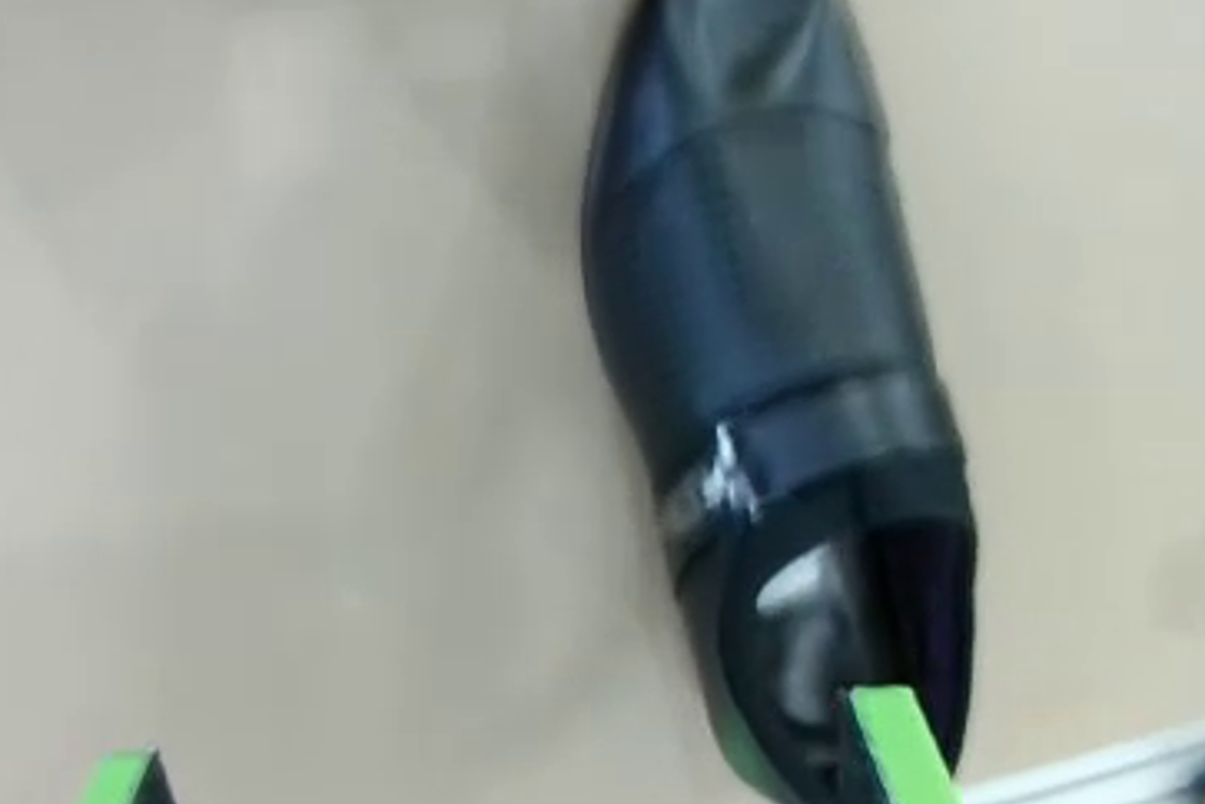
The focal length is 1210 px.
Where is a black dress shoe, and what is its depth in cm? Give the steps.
Location: (755, 297)
Endpoints: (622, 403), (929, 330)
Size in pixels = sqrt((929 - 622)^2 + (403 - 330)^2) = 316 px
Actual size ≈ 8.9 cm
Distance from the camera = focal length * actual size / size in pixels = 1210 * 8.9 / 316 = 34.1 cm
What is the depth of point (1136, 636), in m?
0.42
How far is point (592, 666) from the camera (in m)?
0.40
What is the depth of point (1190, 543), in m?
0.41
